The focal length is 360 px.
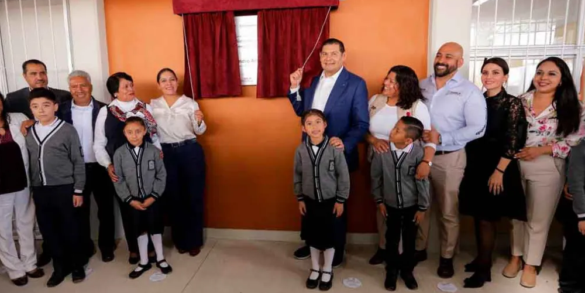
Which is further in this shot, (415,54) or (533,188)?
(415,54)

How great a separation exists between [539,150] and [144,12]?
322cm

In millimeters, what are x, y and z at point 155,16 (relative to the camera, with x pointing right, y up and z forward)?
(-1205, 1146, 3087)

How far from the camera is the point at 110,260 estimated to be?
2846mm

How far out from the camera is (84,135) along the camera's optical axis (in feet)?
8.81

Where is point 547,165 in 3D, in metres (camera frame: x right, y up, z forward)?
(1.66, -0.12, 2.43)

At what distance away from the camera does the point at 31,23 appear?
3150 mm

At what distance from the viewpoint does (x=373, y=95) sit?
9.88ft

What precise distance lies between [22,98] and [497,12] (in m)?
3.92

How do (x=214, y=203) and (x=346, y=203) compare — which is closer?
(x=346, y=203)

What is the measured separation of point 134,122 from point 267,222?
1.50 m

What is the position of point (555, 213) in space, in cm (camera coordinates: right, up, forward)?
(194, -49, 276)

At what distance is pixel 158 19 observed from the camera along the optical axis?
3.09 meters

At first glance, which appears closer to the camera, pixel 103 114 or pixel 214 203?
pixel 103 114

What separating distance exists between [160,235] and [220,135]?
1.00m

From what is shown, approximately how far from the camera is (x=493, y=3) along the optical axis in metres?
3.03

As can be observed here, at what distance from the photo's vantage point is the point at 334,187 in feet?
7.86

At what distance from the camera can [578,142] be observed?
236 centimetres

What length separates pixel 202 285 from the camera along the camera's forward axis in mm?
2502

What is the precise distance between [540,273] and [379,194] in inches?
53.3

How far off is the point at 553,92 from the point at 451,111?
24.0 inches
